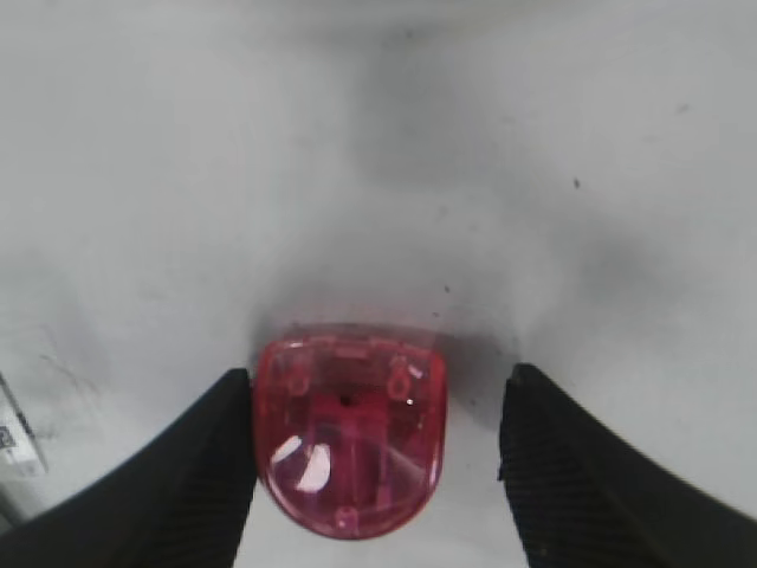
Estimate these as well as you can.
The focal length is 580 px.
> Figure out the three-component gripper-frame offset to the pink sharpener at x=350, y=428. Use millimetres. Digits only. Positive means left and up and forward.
5, 0, -13
